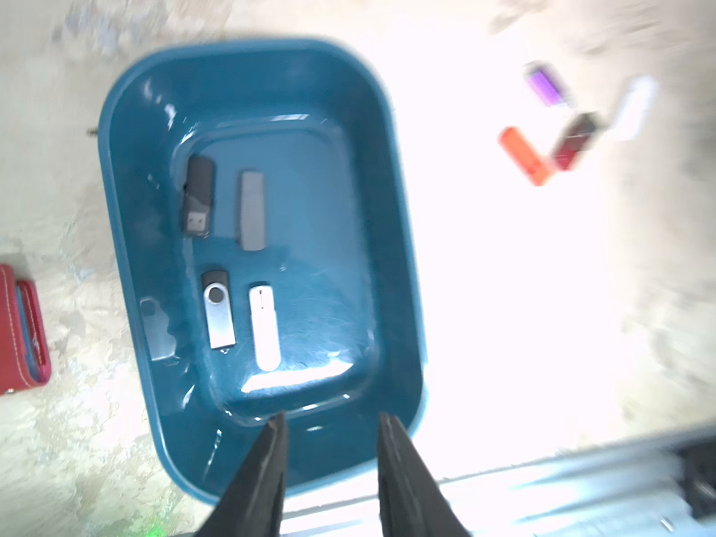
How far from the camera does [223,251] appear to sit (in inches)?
8.42

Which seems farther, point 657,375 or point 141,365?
point 657,375

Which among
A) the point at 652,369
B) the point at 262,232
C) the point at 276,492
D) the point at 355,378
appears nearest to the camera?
the point at 276,492

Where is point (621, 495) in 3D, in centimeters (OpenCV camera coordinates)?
(25.7, 20.7, 31.9)

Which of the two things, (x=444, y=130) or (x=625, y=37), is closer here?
(x=444, y=130)

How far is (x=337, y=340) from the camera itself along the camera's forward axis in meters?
0.24

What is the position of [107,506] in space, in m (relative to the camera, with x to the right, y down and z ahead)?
(-0.181, 0.161, 0.207)

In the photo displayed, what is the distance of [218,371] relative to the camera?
21.7cm

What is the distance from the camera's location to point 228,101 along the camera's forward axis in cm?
19.0

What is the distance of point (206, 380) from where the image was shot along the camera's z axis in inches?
8.32

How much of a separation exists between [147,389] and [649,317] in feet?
1.40

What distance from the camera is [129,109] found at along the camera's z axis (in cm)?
14.9

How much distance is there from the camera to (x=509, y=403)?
0.930 ft

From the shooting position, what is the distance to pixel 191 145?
0.20 meters

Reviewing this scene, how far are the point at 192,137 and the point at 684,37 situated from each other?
460 mm

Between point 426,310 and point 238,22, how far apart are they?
10.03 inches

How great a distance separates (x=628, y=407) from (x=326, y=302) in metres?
0.32

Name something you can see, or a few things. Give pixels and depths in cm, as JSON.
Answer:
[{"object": "boxed white drive", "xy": [265, 327], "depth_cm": 21.8}, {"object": "storage box", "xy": [377, 222], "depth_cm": 22.8}]
